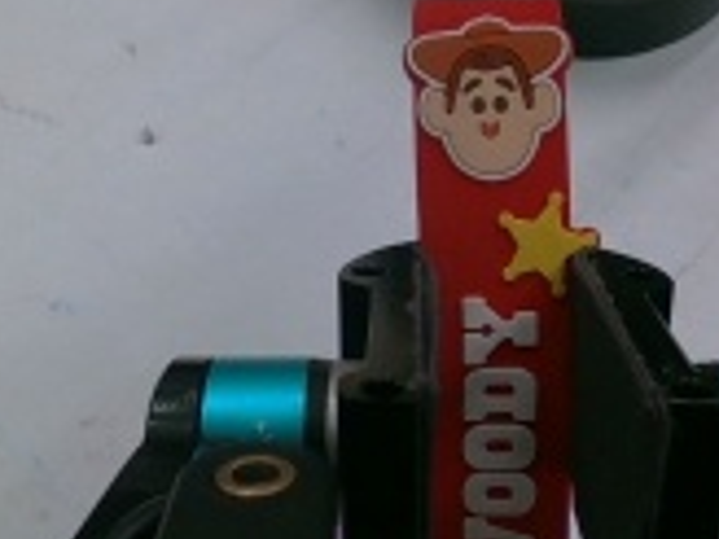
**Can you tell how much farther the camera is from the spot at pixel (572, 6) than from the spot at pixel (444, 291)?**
The spot at pixel (572, 6) is 7.5 inches farther back.

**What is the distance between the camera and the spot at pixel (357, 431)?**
Its depth is about 3.0 inches.

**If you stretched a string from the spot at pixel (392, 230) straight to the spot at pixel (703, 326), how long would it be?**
Approximately 3.9 inches.

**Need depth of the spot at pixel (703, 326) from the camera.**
11.1 inches, roughly.

